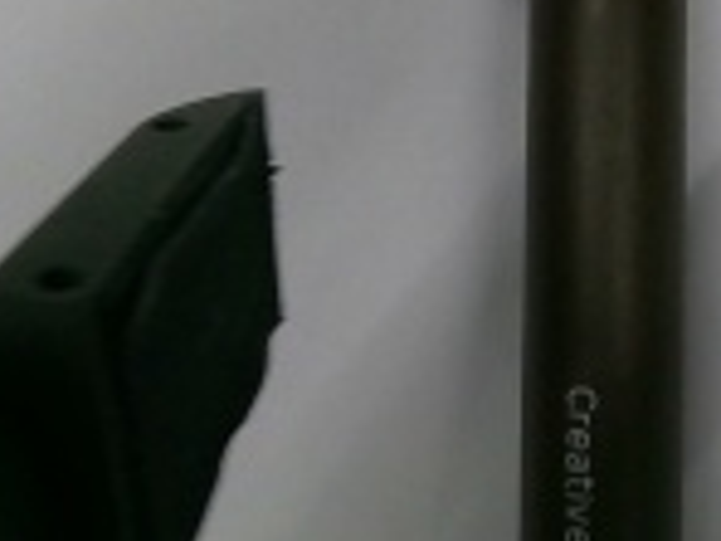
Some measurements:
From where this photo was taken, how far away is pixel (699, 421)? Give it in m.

Pixel (699, 421) sits about 0.130 meters away.

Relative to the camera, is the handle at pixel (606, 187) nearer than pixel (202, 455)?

Nope

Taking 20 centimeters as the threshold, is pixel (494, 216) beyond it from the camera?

Nope

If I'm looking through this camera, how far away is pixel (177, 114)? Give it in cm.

Its depth is about 10.0 centimeters.

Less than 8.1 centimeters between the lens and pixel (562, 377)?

Nope

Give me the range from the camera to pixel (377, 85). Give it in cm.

It's 13.8 centimeters away.

